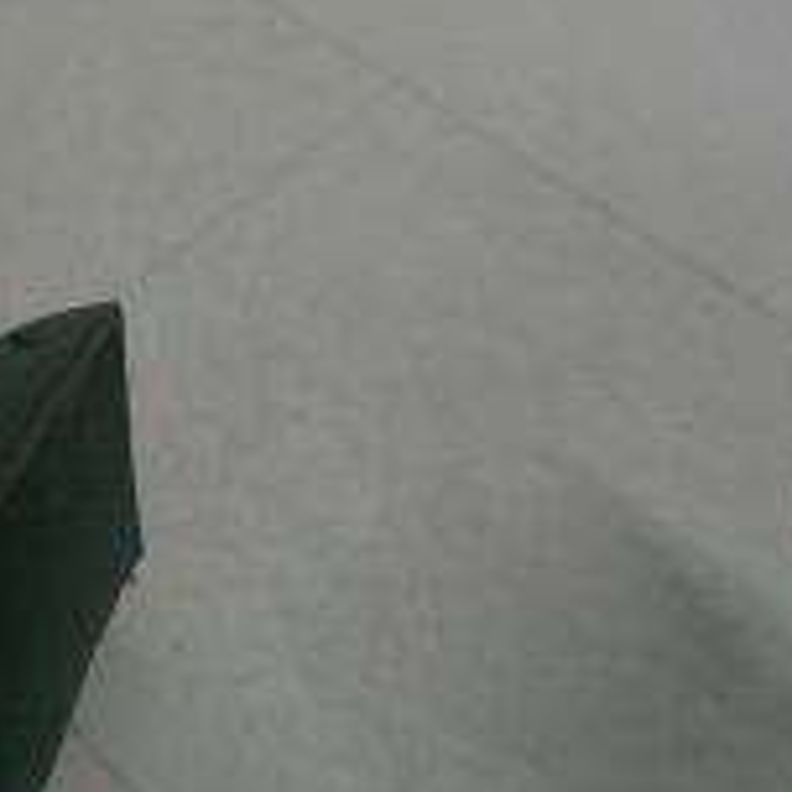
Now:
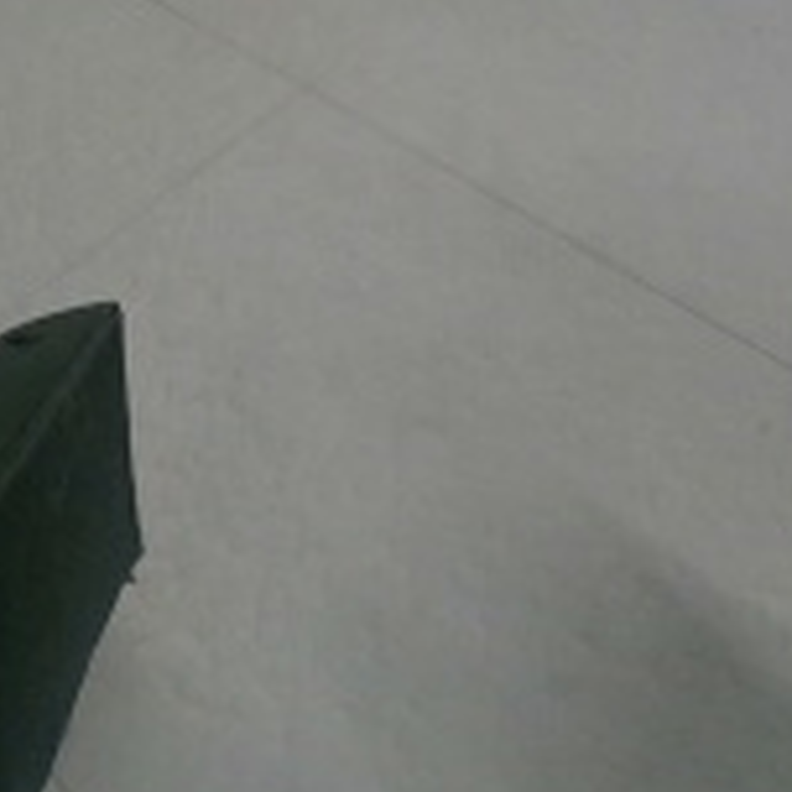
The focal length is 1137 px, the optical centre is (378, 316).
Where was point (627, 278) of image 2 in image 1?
[742, 302]
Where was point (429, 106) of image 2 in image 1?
[528, 107]
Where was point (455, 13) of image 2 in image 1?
[553, 6]
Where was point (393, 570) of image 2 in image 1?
[501, 609]
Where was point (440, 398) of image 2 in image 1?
[546, 424]
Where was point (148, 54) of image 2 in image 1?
[229, 39]
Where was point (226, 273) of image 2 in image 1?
[317, 280]
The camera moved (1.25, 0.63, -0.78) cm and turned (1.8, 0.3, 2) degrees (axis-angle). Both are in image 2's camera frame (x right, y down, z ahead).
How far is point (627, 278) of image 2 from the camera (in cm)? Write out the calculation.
Match in image 1: (742, 302)
Lens distortion: small
Corrected for the turn = (742, 302) rotated by (-1.8, -0.3, -2) degrees = (735, 325)
Shift in x = 735 - 627 = 108 px
Pixels from centre = 735 - 378 = 357 px
Depth = (focal length * move right - pixels from centre * move ahead) / shift = (1137 * 1.25 - 357 * (-0.78)) / 108 = (1421.25 - (-278.46)) / 108 = 1699.71 / 108 = 15.7 cm
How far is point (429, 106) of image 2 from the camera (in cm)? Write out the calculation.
Match in image 1: (528, 107)
Lens distortion: small
Corrected for the turn = (528, 107) rotated by (-1.8, -0.3, -2) degrees = (514, 139)
Shift in x = 514 - 429 = 85 px
Pixels from centre = 514 - 378 = 136 px
Depth = (focal length * move right - pixels from centre * move ahead) / shift = (1137 * 1.25 - 136 * (-0.78)) / 85 = (1421.25 - (-106.08)) / 85 = 1527.33 / 85 = 18.0 cm
